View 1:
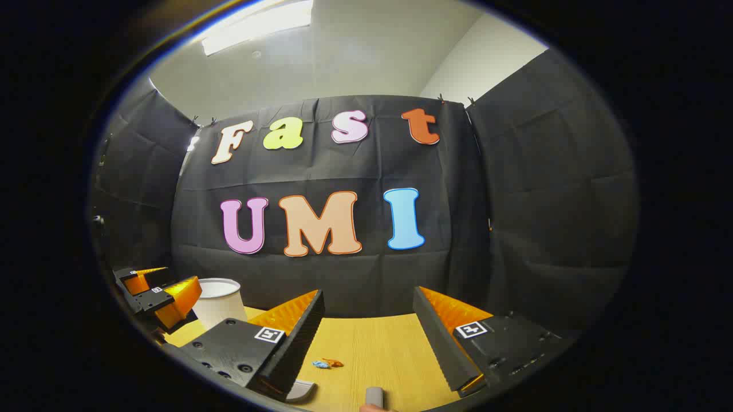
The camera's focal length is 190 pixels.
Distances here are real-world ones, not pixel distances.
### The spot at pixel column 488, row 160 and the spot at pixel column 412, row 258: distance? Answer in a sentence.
The distance is about 0.639 m.

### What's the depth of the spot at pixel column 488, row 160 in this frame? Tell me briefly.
Looks like 0.714 m.

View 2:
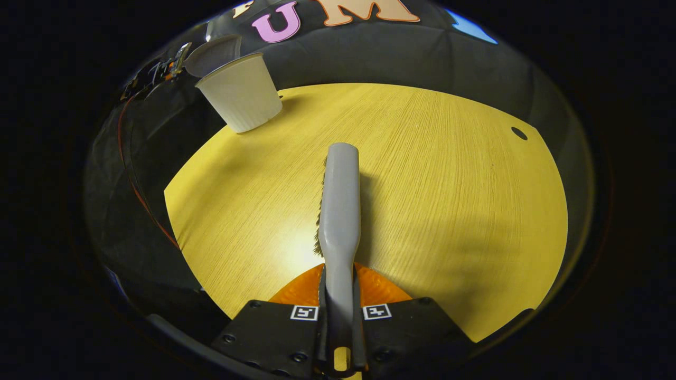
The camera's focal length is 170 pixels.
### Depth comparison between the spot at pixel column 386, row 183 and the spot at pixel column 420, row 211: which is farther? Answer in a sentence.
The more distant is the spot at pixel column 386, row 183.

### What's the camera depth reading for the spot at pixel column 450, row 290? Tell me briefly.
About 0.108 m.

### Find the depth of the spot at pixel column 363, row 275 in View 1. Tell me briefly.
Roughly 0.670 m.

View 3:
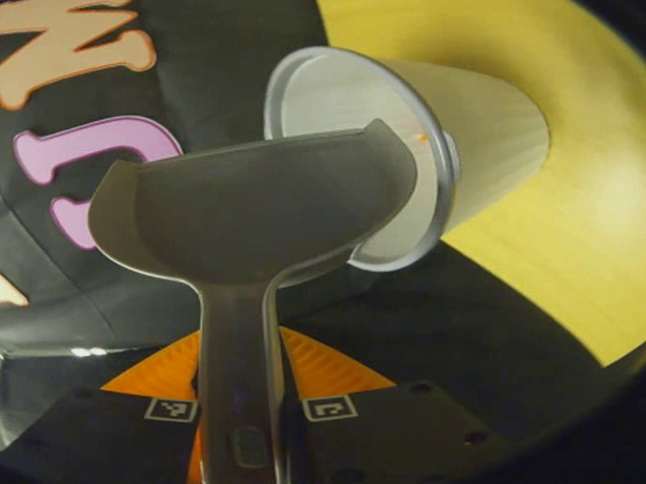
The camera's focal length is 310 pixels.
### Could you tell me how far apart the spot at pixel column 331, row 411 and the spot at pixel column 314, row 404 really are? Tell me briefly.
roughly 0.005 m

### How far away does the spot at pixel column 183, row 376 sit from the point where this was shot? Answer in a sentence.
I'd say 0.085 m.

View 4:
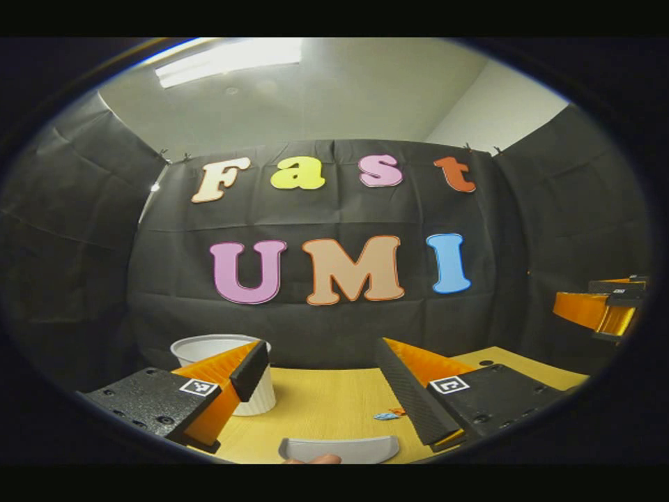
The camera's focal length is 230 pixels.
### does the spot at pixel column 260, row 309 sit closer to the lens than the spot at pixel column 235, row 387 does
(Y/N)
N

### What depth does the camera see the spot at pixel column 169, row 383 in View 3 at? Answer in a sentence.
It's 0.080 m away.

